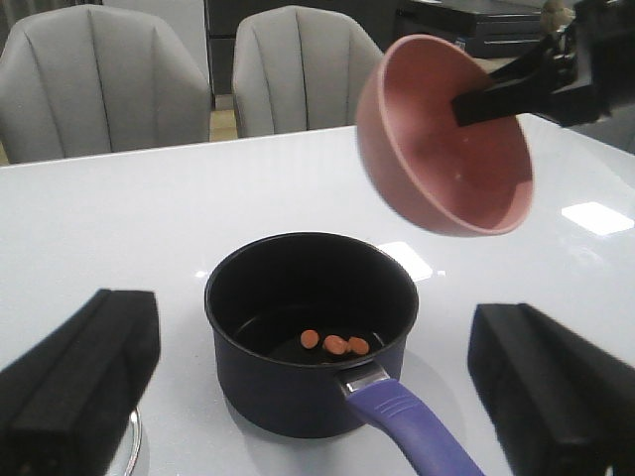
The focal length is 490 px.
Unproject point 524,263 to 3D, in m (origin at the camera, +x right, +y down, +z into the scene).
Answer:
(0.241, 0.055, 0.572)

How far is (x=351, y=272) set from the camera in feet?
1.470

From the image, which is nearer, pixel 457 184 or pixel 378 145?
pixel 378 145

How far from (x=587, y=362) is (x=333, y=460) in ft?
1.033

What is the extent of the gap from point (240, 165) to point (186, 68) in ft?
1.582

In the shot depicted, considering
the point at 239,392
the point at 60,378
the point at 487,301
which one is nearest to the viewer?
the point at 60,378

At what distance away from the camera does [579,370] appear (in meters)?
0.080

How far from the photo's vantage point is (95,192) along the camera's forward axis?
68.1cm

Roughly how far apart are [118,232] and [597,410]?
23.52 inches

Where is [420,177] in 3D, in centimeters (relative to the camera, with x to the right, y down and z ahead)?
(7.1, -2.7, 33.9)

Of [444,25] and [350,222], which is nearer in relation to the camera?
[350,222]

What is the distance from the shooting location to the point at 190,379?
409 mm

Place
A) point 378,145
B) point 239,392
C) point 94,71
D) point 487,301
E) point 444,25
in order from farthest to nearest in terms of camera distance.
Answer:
point 444,25 > point 94,71 > point 487,301 > point 239,392 > point 378,145

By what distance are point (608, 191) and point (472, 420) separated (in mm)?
526

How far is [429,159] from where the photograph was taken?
0.346 metres

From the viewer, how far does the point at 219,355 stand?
368 millimetres

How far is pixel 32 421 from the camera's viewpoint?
7.4cm

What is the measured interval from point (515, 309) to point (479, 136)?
0.263 metres

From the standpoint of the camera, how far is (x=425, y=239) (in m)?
0.608

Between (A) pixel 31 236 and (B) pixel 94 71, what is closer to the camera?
(A) pixel 31 236

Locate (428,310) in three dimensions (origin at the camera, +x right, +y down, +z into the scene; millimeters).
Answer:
(111, 96, 491)

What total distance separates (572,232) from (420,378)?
1.148 feet

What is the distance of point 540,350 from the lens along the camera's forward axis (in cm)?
9.0
